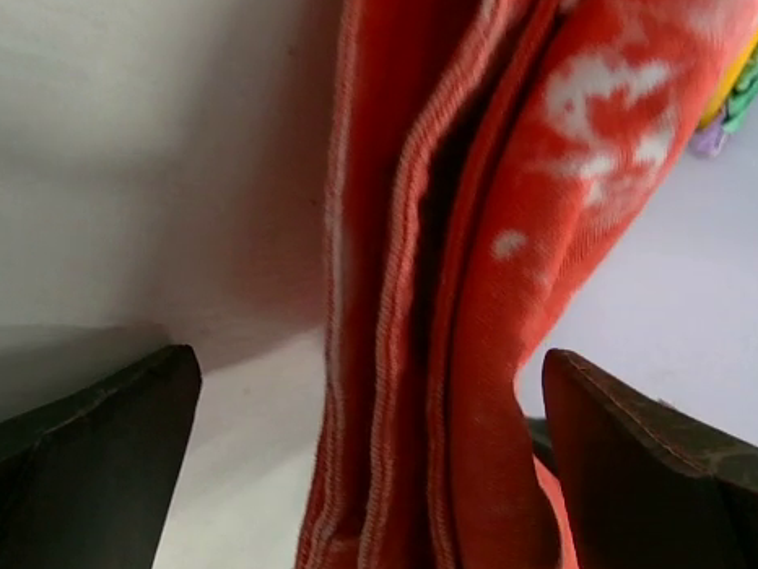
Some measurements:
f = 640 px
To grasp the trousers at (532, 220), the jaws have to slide right.
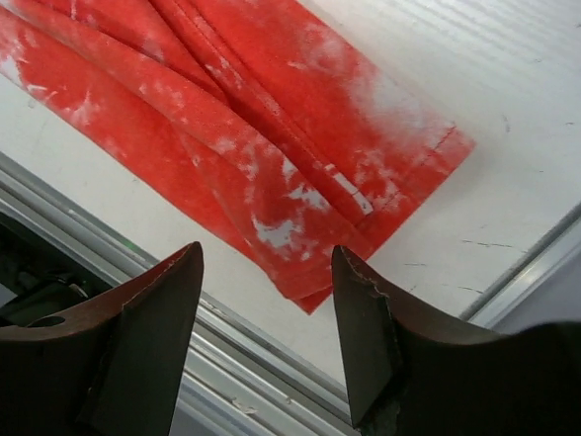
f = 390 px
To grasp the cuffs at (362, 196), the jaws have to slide right.
